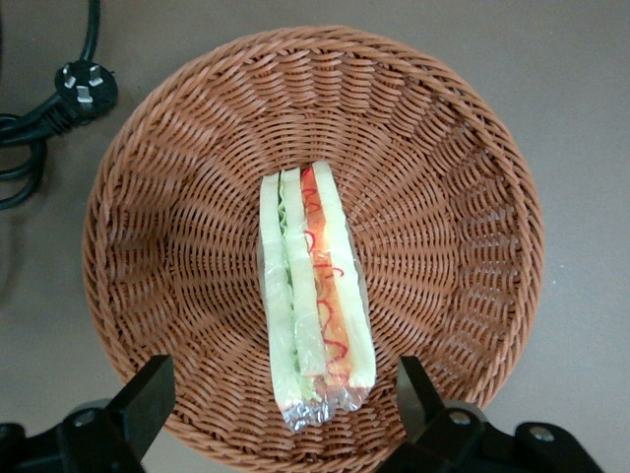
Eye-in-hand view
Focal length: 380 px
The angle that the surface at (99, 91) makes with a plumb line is 50°.
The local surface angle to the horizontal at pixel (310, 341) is 47°.
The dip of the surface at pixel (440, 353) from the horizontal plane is 60°.
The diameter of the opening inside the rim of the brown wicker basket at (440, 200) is 272 mm.
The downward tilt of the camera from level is 84°.
